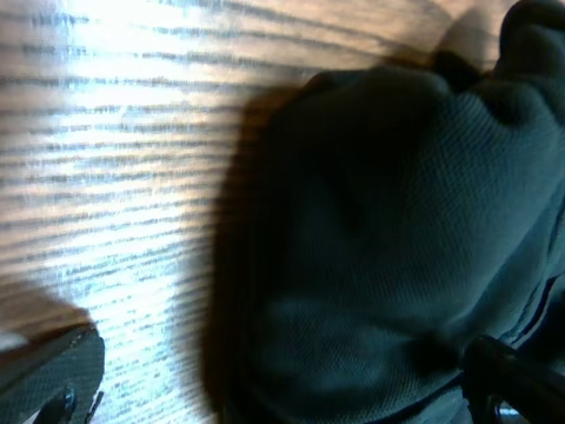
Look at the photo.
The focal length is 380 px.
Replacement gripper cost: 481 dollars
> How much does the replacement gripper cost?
The replacement gripper costs 481 dollars.
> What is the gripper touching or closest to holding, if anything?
Bunched dark fabric
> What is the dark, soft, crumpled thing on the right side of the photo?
A piece of cloth
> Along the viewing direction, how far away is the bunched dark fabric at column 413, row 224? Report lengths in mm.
75 millimetres.
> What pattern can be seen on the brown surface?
Dark wood grain streaks
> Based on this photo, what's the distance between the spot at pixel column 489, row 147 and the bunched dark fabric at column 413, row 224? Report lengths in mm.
20 millimetres.
